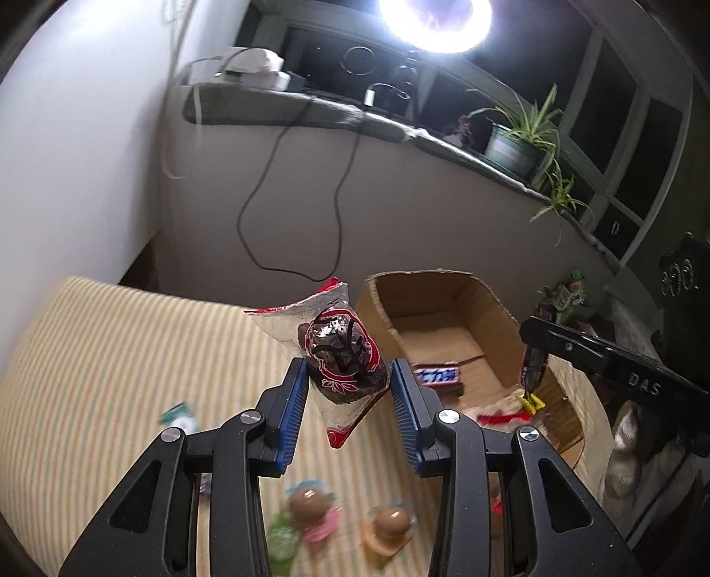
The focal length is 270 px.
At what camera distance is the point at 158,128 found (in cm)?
33.8

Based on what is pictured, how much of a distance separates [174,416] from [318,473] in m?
0.114

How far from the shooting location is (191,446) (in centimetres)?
6.4

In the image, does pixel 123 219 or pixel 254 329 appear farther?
pixel 123 219

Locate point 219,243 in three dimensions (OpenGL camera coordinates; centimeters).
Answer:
(-27.8, 11.0, -52.4)

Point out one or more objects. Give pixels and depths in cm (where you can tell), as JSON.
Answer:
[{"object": "potted plant", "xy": [519, 142], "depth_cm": 48.7}, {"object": "cardboard box", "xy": [470, 292], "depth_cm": 33.4}, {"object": "bright ring lamp", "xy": [435, 22]}, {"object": "striped cloth", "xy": [132, 355], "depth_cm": 17.6}, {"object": "red-white packet", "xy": [501, 412]}, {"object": "bar", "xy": [437, 377], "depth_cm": 23.9}]

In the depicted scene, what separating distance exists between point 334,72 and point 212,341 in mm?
1168

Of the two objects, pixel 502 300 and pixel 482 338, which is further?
pixel 502 300

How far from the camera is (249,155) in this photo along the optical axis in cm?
42.1

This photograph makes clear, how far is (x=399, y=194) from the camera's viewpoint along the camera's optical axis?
0.514 metres

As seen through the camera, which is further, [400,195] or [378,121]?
[400,195]

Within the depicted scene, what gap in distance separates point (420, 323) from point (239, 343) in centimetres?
20.4

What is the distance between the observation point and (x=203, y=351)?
0.208m

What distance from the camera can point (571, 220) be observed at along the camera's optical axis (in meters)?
0.584

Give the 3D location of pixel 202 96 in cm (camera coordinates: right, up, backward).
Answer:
(-26.1, 35.1, -33.3)

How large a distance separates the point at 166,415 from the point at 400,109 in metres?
0.658

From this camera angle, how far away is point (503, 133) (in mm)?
505

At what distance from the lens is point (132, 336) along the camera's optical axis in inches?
7.35
